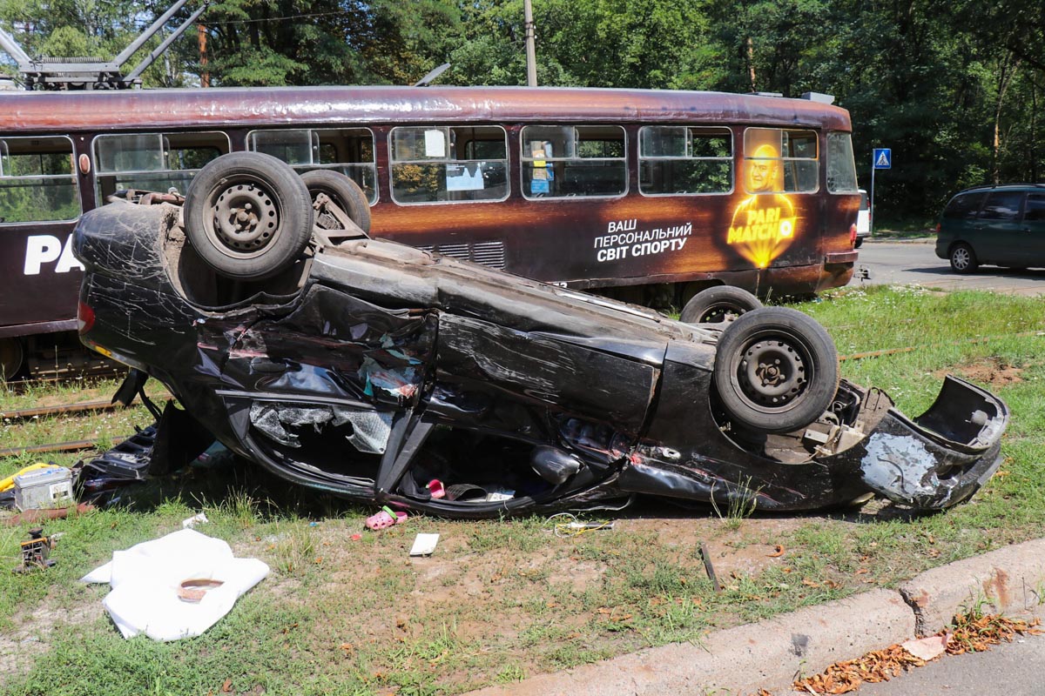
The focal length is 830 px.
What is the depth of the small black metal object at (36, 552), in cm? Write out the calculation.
Edges: (36, 528), (36, 568)
Real span ~ 20.3 cm
Apparent span = 568 - 528 = 40 px
Distance = focal length * real span / apparent span = 830 * 20.3 / 40 = 421.2 cm
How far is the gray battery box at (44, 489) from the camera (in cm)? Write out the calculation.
Edges: (14, 487), (73, 487)
Real span ~ 35.5 cm
Apparent span = 73 - 14 = 59 px
Distance = focal length * real span / apparent span = 830 * 35.5 / 59 = 499.4 cm
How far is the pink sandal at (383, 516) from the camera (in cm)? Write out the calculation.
Edges: (365, 527), (405, 512)
Real span ~ 23.7 cm
Apparent span = sqrt((405 - 365)**2 + (527 - 512)**2) = 43 px
Distance = focal length * real span / apparent span = 830 * 23.7 / 43 = 457.5 cm
